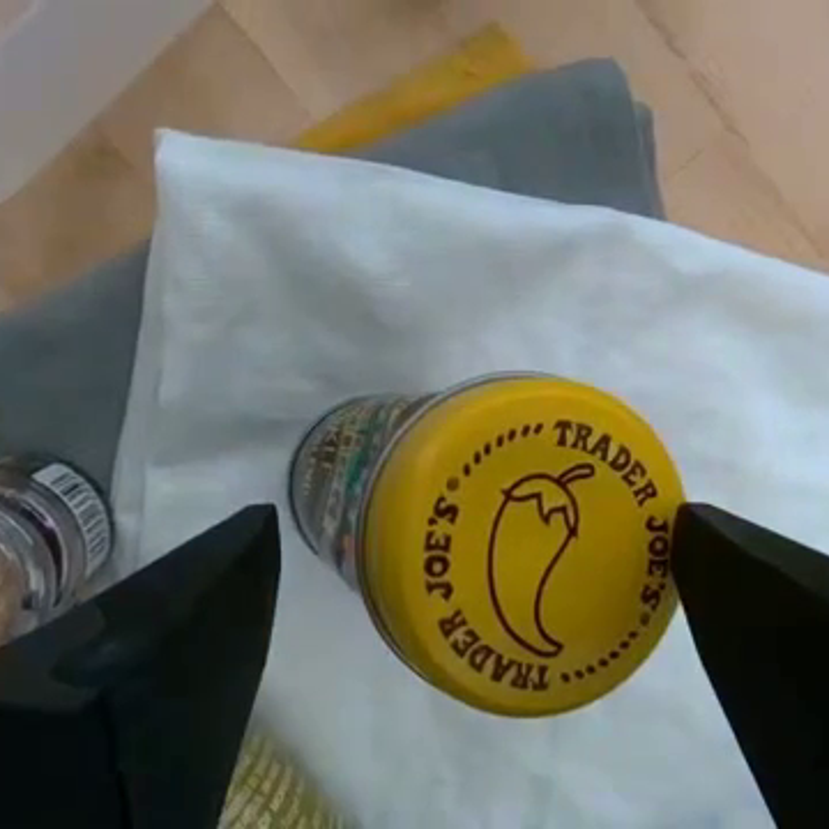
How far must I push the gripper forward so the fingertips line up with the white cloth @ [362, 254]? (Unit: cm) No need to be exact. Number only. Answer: 10
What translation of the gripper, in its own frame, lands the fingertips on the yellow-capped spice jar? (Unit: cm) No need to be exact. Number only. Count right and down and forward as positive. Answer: +1, -1, -1
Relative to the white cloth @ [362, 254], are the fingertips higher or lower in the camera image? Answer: lower
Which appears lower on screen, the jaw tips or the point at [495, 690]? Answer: the point at [495, 690]
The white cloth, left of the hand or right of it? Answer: left
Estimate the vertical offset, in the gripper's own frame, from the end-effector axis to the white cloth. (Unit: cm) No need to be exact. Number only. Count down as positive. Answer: -3
